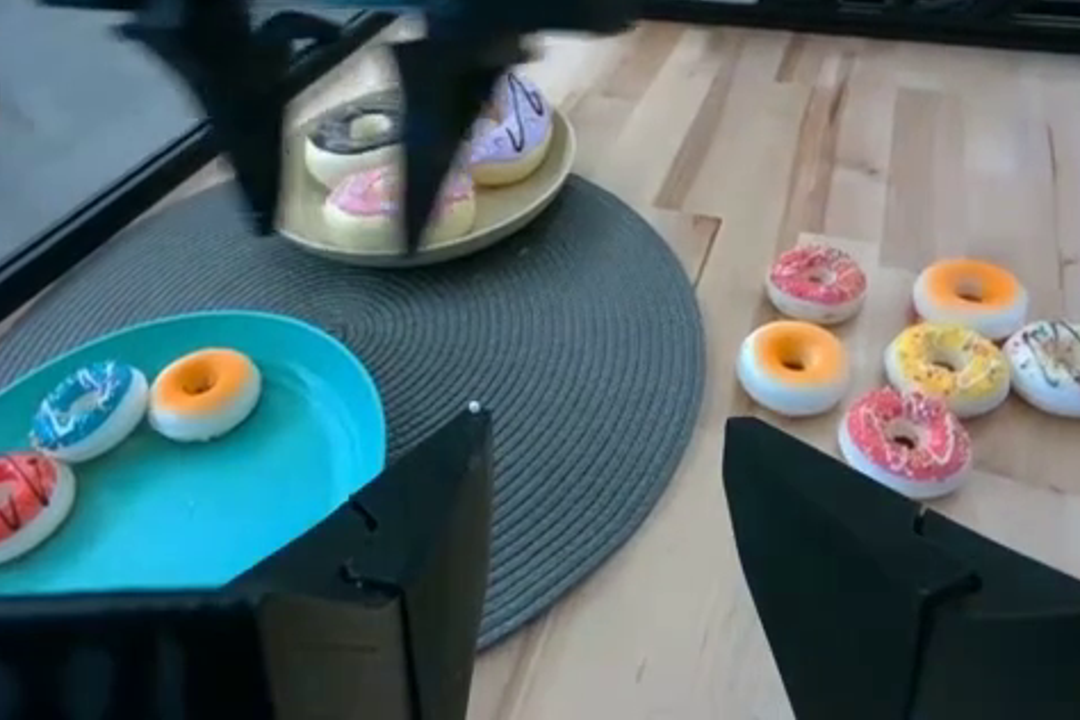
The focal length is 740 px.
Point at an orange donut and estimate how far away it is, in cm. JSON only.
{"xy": [199, 388], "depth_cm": 33.8}
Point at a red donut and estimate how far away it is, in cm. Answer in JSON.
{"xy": [1, 502], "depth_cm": 28.6}
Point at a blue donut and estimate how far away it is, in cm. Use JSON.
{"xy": [85, 406], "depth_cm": 31.8}
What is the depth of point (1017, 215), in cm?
41.8
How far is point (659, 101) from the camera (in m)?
0.545
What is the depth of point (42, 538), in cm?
28.9
